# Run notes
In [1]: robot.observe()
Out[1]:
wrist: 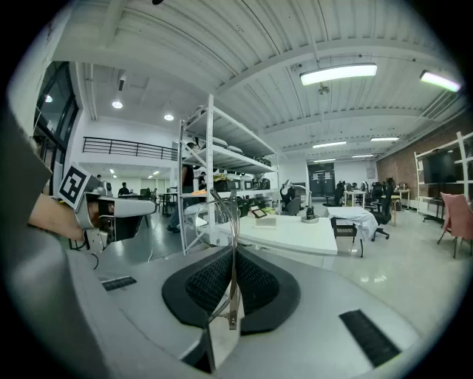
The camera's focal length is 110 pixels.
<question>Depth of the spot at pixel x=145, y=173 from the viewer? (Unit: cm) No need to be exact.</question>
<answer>467cm.</answer>
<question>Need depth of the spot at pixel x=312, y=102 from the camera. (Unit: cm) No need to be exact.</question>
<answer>181cm.</answer>
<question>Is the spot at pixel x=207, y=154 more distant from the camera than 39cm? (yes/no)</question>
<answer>Yes.</answer>
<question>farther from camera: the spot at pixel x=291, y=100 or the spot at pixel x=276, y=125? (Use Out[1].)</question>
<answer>The spot at pixel x=276, y=125.</answer>
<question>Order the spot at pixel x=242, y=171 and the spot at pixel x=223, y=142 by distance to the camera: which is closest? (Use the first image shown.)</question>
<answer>The spot at pixel x=223, y=142.</answer>
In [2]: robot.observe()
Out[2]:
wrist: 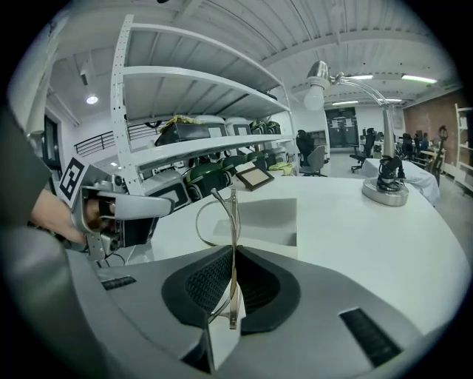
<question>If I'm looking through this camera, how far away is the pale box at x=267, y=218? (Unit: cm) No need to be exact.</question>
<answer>22cm.</answer>
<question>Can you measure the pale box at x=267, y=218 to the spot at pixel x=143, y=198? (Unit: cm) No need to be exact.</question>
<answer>22cm.</answer>
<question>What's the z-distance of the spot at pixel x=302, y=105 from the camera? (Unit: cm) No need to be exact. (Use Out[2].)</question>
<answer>334cm.</answer>
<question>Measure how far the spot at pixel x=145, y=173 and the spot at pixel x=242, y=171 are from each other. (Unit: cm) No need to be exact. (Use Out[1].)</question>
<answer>538cm.</answer>
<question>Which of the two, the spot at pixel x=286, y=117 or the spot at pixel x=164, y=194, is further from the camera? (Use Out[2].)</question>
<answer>The spot at pixel x=286, y=117.</answer>
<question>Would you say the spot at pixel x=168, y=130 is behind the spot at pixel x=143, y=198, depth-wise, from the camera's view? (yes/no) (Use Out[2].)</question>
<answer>Yes.</answer>
